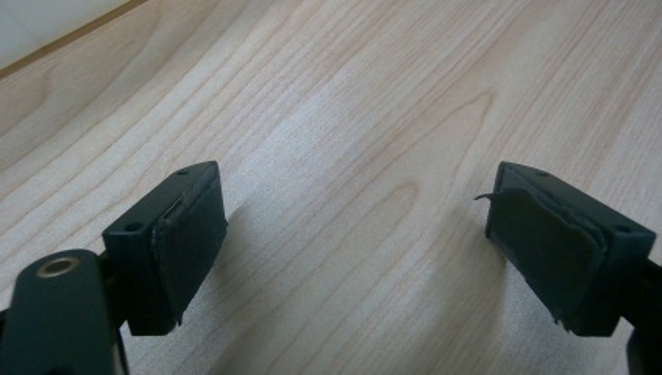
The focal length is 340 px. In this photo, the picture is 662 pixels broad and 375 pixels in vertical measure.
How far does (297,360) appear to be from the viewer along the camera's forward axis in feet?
0.287

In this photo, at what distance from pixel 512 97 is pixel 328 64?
6.9 centimetres

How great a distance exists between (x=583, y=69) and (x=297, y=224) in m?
0.123

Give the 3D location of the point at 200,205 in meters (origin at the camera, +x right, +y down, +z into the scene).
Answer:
(-0.031, 0.004, 0.079)

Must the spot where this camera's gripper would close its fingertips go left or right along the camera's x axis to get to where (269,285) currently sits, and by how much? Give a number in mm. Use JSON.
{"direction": "left", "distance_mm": 27}

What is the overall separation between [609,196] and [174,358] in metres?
0.137

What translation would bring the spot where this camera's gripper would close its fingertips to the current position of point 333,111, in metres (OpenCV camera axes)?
(-0.009, -0.029, 0.008)

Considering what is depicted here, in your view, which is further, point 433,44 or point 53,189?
point 433,44

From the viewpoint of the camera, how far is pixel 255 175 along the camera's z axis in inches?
4.30

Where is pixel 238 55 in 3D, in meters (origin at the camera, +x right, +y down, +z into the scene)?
(-0.036, -0.051, 0.131)

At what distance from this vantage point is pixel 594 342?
8.9cm

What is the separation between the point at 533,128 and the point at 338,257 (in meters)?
0.082

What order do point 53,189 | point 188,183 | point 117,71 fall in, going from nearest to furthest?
point 188,183, point 53,189, point 117,71

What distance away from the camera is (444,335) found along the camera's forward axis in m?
0.090

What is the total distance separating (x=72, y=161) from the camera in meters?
0.111

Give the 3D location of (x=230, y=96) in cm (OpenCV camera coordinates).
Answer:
(-3.7, -3.3, 12.3)

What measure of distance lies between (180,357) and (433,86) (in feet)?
0.387

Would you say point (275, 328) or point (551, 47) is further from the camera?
point (551, 47)

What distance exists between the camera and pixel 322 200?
10.6 centimetres

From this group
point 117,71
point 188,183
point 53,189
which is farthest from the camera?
point 117,71

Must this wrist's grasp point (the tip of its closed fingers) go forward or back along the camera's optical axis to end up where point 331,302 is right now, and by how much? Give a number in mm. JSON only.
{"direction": "back", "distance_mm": 18}

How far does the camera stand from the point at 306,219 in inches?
4.07

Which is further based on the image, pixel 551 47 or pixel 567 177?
pixel 551 47

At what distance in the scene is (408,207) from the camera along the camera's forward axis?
105 mm

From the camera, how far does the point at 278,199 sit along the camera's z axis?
106 mm

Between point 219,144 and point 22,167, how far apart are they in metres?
0.064

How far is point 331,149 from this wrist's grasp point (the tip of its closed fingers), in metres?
0.018
